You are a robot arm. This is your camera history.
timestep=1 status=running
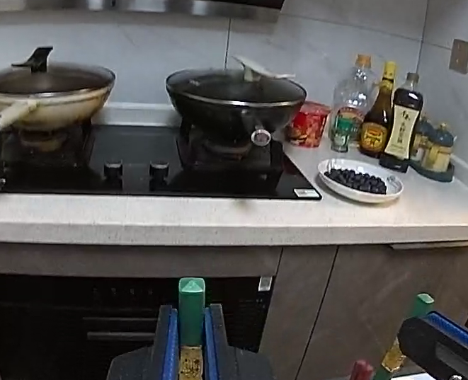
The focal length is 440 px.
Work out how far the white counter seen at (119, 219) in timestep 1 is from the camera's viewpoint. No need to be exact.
Maybe 0.72 meters.
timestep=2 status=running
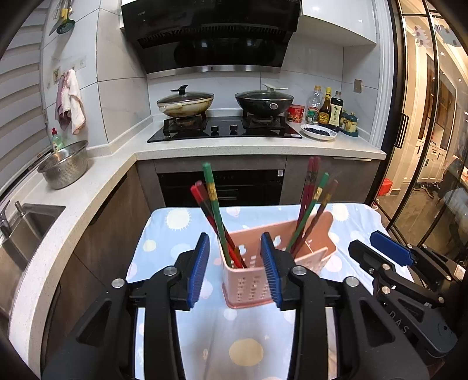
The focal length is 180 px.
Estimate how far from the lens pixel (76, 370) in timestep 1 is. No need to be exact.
0.86 meters or so.
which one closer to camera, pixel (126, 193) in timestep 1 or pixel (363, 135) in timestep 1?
Pixel (126, 193) in timestep 1 is in front.
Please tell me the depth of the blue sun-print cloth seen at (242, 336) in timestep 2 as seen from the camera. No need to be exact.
Close to 0.22 meters.
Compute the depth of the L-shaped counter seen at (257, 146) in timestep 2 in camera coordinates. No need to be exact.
Maybe 0.72 meters.
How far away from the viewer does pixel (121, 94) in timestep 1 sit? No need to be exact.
It's roughly 1.20 meters from the lens.
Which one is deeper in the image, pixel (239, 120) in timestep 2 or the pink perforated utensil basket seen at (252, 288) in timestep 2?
Pixel (239, 120) in timestep 2 sits farther back.
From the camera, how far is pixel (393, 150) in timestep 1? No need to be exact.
It's 1.13 meters away.
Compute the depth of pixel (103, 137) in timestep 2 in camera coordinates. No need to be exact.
Its depth is about 0.65 meters.
